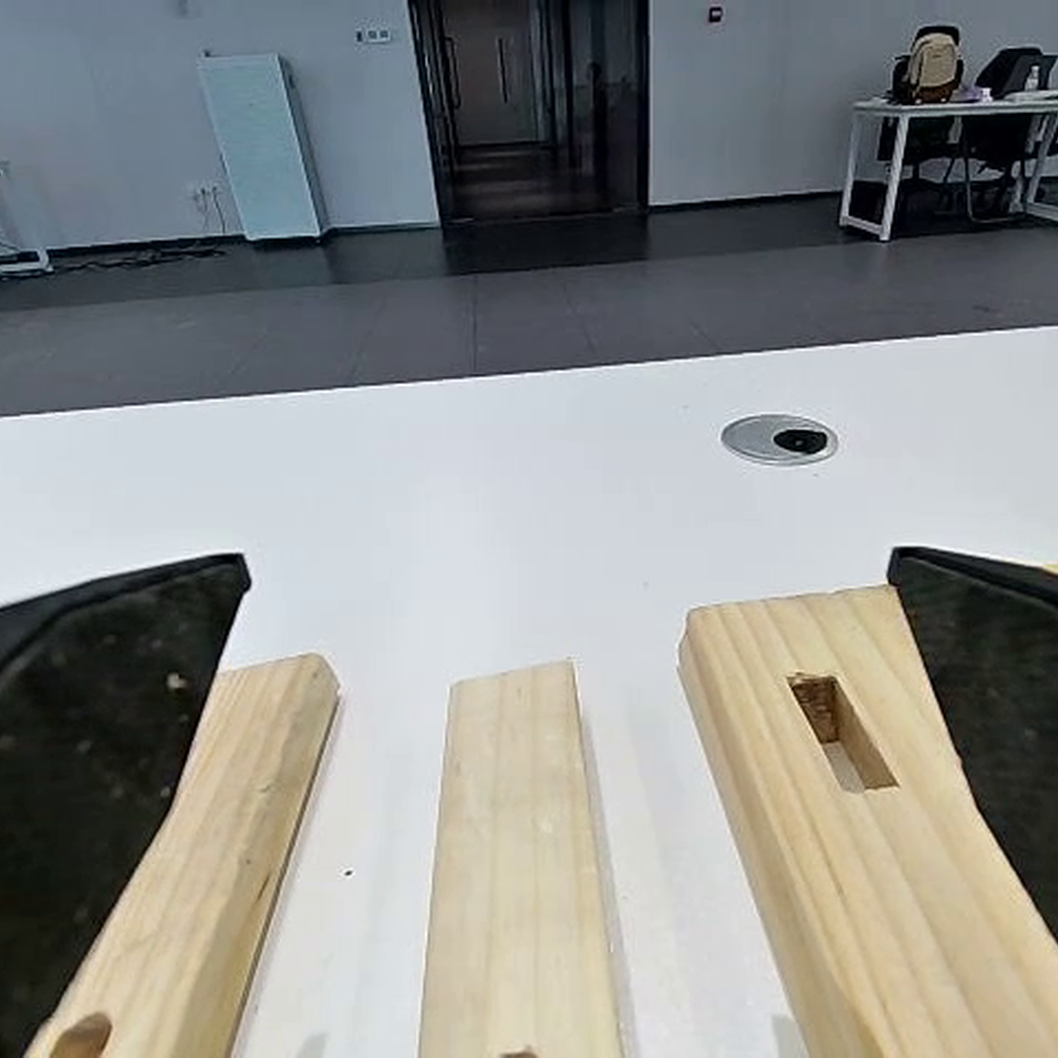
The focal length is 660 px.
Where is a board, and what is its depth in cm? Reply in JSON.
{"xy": [519, 986], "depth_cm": 13.3}
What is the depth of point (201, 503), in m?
0.338
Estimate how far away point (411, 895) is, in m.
0.161
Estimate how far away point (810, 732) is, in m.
0.168
